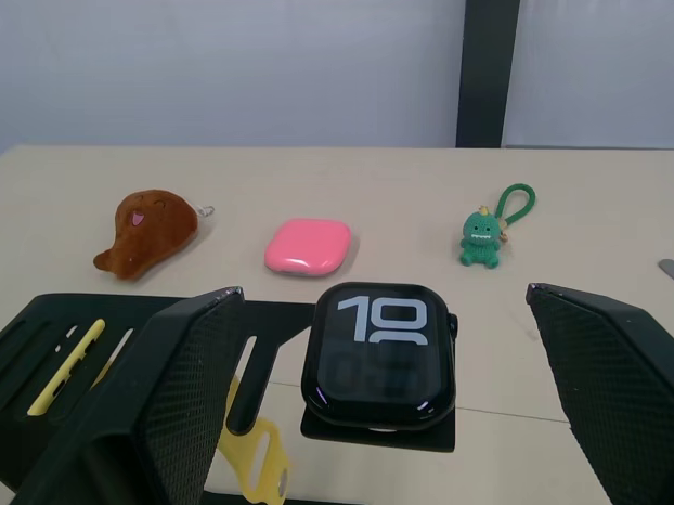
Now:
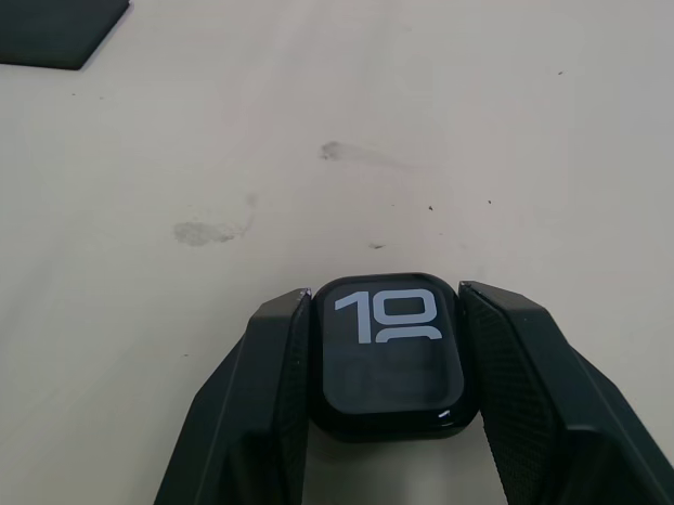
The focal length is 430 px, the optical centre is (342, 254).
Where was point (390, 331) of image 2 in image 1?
moved
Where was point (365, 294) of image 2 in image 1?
moved
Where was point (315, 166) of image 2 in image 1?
out of view
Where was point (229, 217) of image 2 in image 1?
out of view
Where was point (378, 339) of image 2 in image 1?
moved
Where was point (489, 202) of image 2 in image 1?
out of view
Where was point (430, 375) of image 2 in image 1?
on the gripper
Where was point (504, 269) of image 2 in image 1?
out of view
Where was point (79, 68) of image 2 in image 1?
out of view
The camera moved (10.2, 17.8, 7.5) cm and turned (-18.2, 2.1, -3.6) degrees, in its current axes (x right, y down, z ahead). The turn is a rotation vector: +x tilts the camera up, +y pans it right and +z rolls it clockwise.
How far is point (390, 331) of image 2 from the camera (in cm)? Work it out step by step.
Same point in image 1: it moved, so can't triangulate
Depth ≈ 9.0 cm
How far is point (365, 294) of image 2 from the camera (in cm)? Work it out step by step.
Same point in image 1: it moved, so can't triangulate
Depth ≈ 9.6 cm
